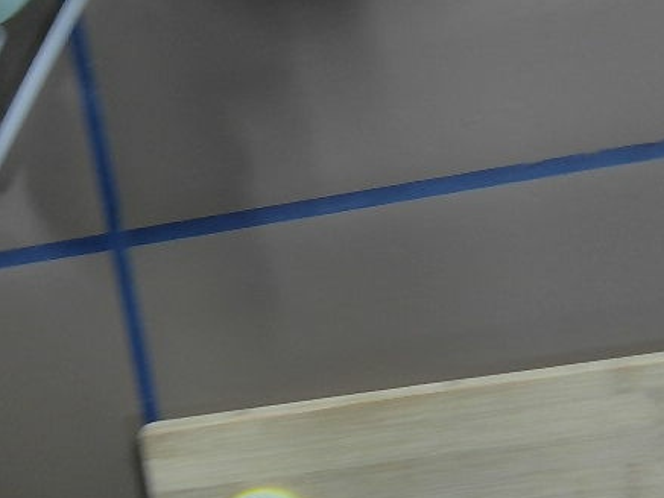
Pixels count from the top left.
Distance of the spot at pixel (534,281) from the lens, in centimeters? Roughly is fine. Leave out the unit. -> 40
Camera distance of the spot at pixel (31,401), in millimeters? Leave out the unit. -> 395
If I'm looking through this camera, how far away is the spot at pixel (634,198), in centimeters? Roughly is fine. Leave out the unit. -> 40
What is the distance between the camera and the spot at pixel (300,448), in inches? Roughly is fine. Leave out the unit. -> 15
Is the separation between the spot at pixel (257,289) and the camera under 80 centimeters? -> yes
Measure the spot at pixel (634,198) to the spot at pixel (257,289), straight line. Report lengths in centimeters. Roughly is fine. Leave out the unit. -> 21
